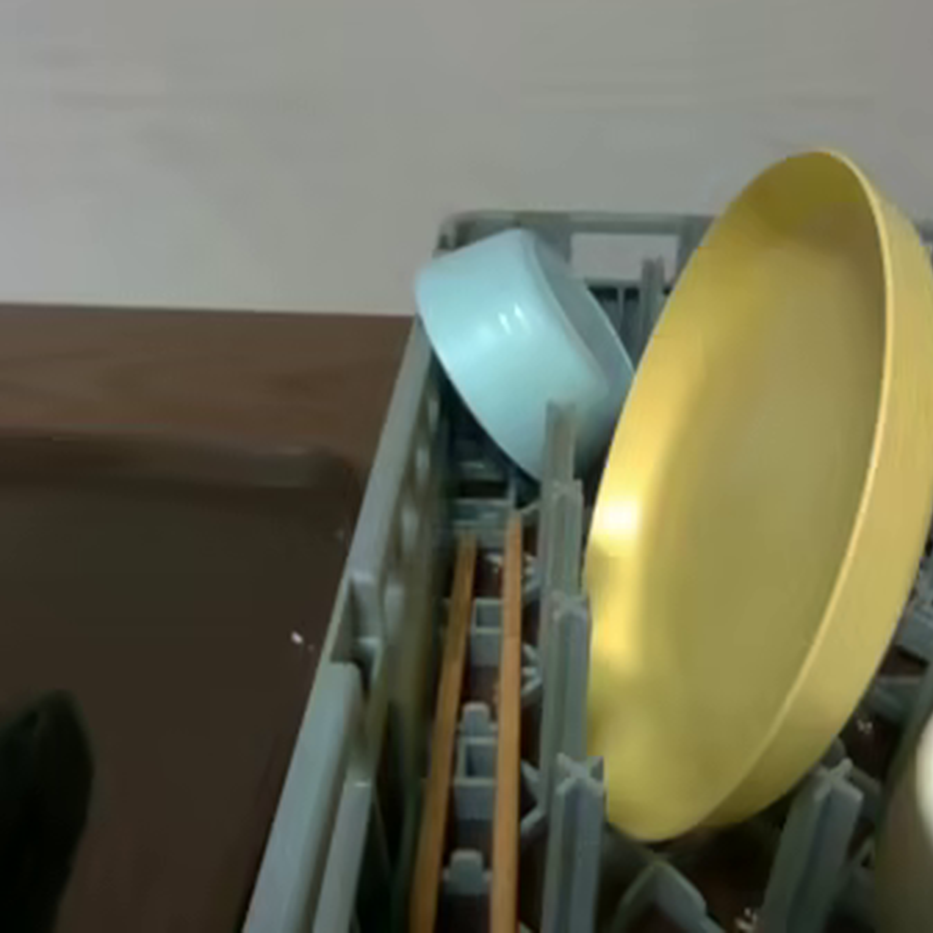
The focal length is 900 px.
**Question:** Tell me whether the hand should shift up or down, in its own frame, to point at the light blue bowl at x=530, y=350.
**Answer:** Down

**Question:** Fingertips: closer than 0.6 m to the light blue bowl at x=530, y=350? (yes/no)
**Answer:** Yes

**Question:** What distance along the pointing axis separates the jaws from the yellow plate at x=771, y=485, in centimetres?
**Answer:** 16.8 cm

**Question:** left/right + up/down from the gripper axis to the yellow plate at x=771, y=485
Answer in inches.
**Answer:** Right by 3.0 in and down by 2.2 in

